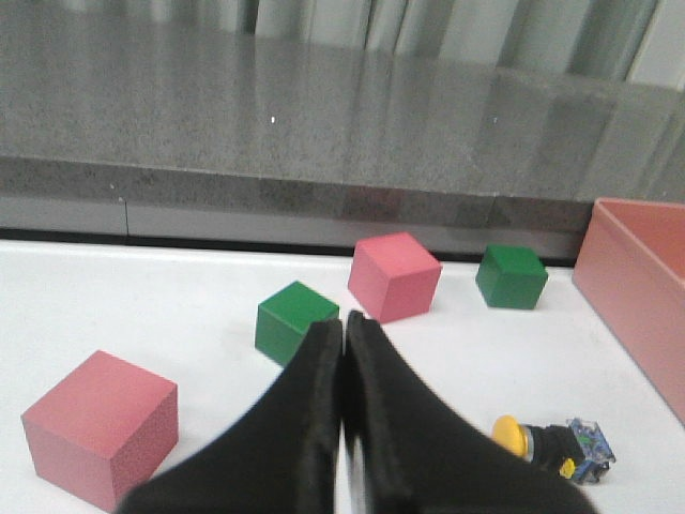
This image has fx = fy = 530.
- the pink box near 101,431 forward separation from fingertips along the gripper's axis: 15 cm
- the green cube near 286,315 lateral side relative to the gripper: Left
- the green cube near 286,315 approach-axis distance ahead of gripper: 27 cm
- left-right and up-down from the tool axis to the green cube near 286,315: Left by 4 cm, down by 13 cm
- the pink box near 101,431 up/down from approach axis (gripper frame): Down by 14 cm
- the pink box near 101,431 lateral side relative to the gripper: Left
